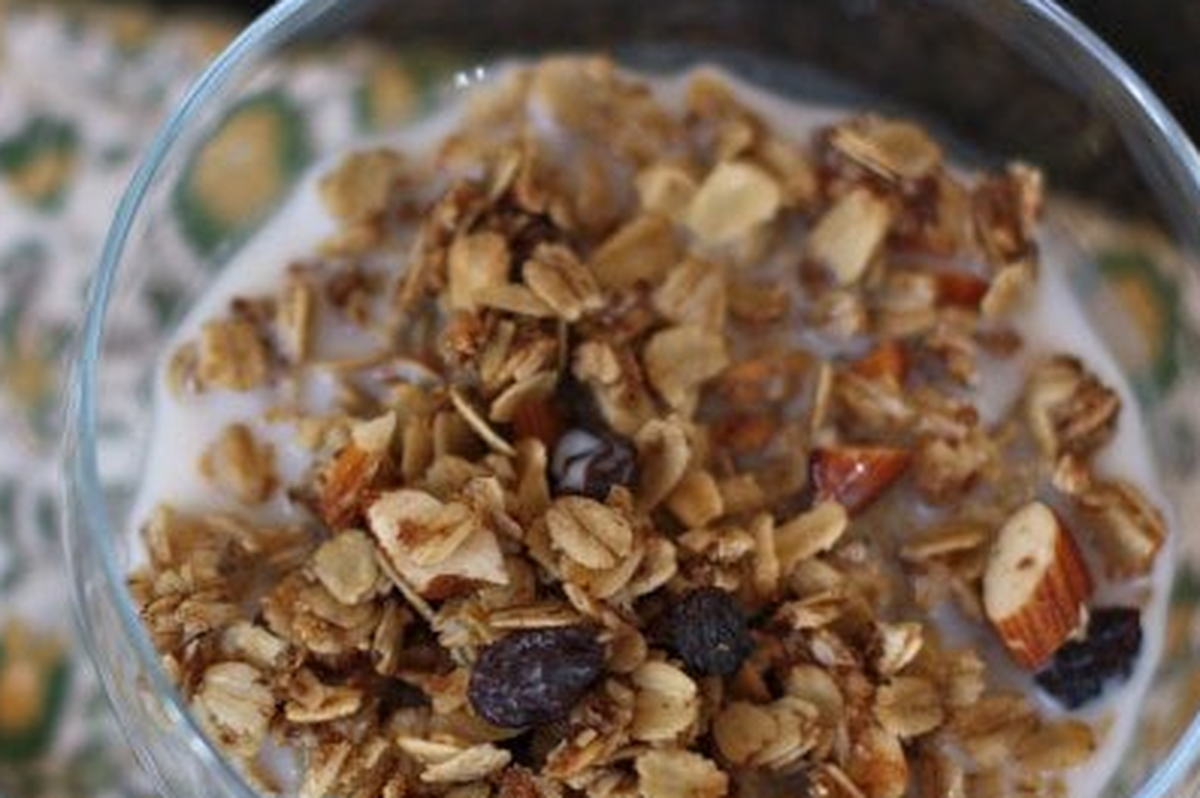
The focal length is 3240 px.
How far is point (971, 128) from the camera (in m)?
0.360
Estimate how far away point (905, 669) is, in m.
0.305
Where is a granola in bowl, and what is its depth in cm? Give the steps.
Position in the image: (657, 530)
Edges: (167, 403), (1147, 639)
Apparent size = sqrt((1147 - 167)^2 + (639 - 403)^2) = 1008 px
Physical size: about 9.7 cm
Distance = focal length * physical size / apparent size = 3240 * 9.7 / 1008 = 31.2 cm
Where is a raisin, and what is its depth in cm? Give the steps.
Position in the image: (533, 675)
Edges: (470, 702), (600, 648)
Apparent size = sqrt((600 - 470)^2 + (702 - 648)^2) = 141 px
Physical size: about 1.3 cm
Distance = focal length * physical size / apparent size = 3240 * 1.3 / 141 = 29.9 cm
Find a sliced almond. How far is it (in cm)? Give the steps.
Position in the image: (1035, 584)
Edges: (1035, 503), (1035, 669)
Apparent size = 669 - 503 = 166 px
Physical size: about 1.6 cm
Distance = focal length * physical size / apparent size = 3240 * 1.6 / 166 = 31.2 cm
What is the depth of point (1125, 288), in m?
0.360
